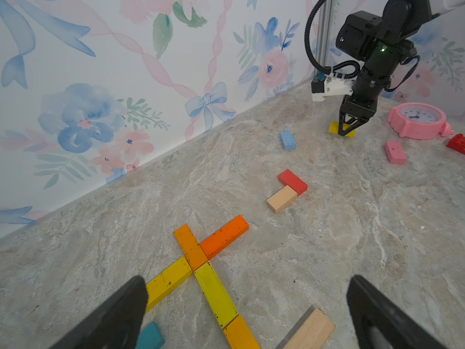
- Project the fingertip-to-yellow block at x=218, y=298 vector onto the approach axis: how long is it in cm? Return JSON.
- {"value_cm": 12.8}
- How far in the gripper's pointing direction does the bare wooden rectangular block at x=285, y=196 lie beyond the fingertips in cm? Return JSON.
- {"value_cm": 28.7}
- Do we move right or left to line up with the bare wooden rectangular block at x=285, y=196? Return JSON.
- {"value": "right"}
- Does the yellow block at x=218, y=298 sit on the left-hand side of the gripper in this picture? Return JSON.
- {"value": true}
